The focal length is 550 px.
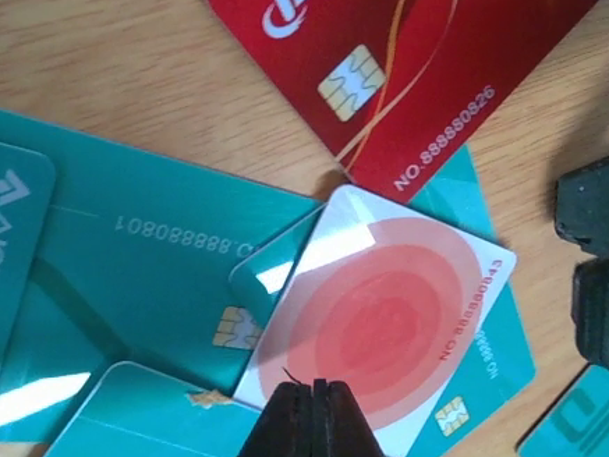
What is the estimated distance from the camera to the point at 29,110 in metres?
0.074

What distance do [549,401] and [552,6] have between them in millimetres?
111

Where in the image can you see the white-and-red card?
[389,319]

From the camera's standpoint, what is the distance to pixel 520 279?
13.2cm

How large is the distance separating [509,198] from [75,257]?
89 mm

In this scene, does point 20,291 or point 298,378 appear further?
point 298,378

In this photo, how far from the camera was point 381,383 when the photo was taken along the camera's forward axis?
0.401 ft

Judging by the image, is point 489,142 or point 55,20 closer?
point 55,20

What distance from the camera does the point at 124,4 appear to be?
2.93 inches

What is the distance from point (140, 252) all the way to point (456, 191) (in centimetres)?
6.3

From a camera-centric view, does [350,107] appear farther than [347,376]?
No

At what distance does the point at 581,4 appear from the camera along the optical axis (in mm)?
107

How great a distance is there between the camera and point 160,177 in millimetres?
85

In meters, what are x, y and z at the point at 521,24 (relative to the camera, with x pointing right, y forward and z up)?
(0.041, 0.102, 0.039)

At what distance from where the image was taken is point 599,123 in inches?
4.87

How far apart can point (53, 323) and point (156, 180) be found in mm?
28

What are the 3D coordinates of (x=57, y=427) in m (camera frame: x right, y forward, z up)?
(-0.042, 0.093, -0.034)

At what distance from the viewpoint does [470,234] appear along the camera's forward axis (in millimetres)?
117
